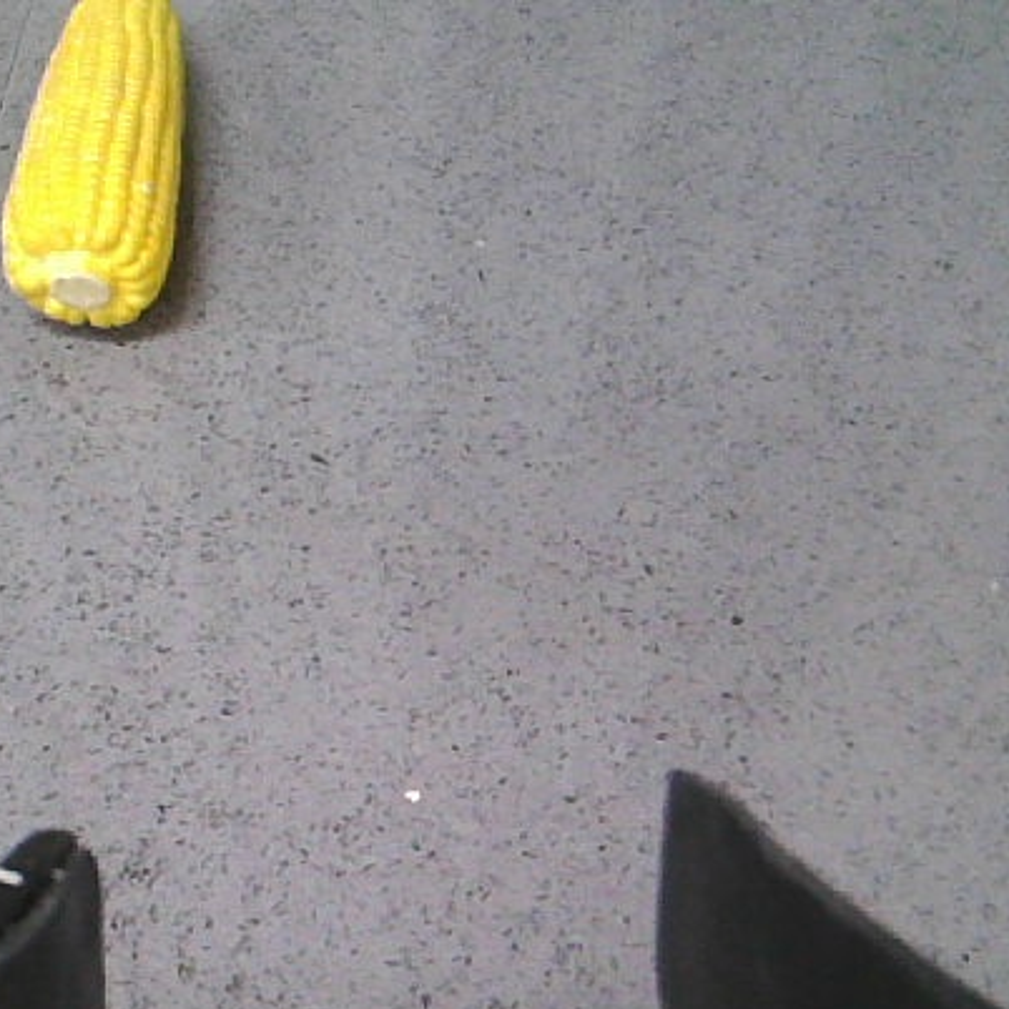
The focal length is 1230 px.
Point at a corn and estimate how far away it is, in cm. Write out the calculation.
Pixel: (89, 207)
Edge pixels: (22, 151), (179, 168)
Span in the image = √((179 - 22)² + (168 - 151)²) = 158 px
Physical span ≈ 4.9 cm
Distance = focal length × physical span / span in the image = 1230 × 4.9 / 158 = 38.1 cm
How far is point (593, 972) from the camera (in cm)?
27.6
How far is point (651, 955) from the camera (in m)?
0.278
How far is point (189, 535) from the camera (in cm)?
34.7
